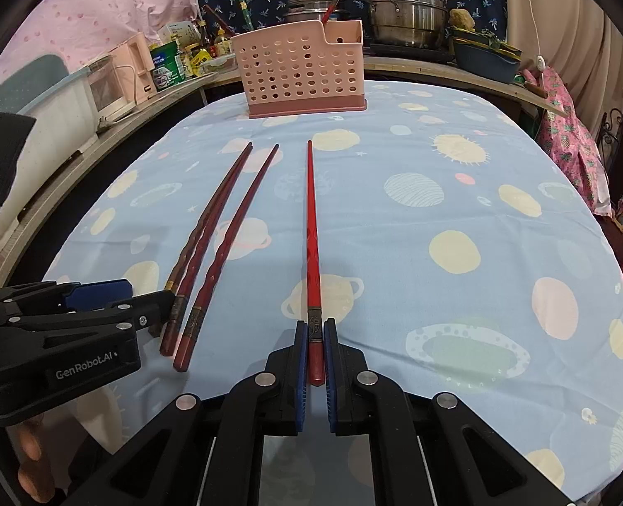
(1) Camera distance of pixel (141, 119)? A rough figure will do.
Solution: 39 cm
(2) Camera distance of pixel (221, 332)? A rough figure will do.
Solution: 13 cm
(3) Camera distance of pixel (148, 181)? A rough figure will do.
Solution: 28 cm
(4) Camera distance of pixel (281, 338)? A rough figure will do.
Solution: 13 cm
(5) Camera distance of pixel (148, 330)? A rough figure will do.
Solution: 14 cm
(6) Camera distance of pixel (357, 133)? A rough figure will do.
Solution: 27 cm
